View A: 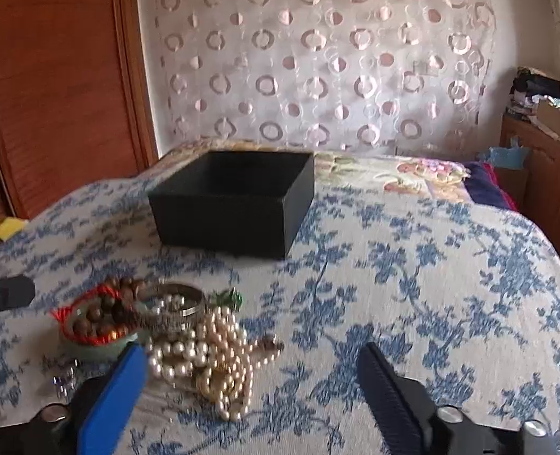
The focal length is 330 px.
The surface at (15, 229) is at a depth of 552 millimeters.
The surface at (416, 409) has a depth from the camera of 69 millimeters.
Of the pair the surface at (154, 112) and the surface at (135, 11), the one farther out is the surface at (154, 112).
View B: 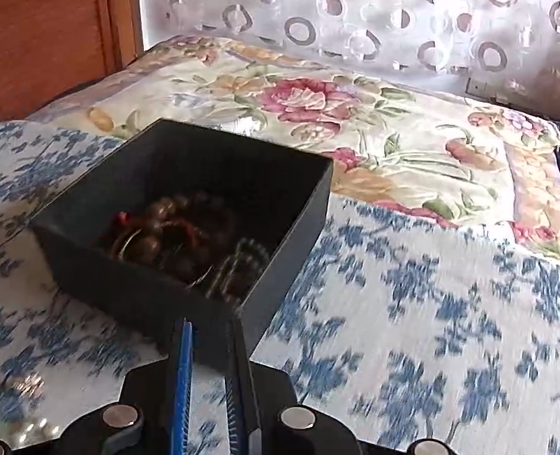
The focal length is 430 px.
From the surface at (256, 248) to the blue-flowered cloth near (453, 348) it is 133 millimeters.
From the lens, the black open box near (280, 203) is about 276 millimeters away.
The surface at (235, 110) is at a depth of 1070 millimeters.
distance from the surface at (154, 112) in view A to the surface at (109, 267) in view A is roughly 2339 millimeters
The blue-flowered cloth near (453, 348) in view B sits 223 millimeters from the camera.
